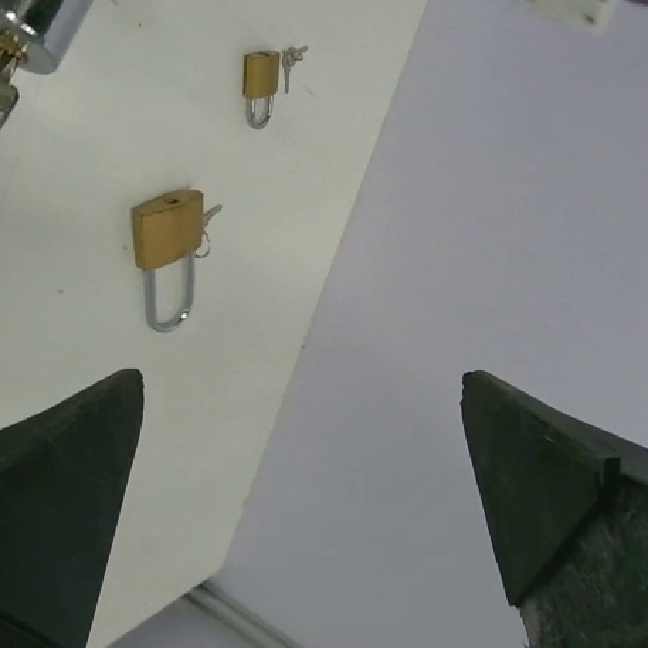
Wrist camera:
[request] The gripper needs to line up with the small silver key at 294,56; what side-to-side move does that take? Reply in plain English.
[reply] To be in line with the small silver key at 294,56, the fingertips should slide 0.009 m to the left.
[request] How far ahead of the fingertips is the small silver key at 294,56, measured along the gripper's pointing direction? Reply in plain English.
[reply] The forward distance from the fingertips along the tool axis to the small silver key at 294,56 is 0.385 m.
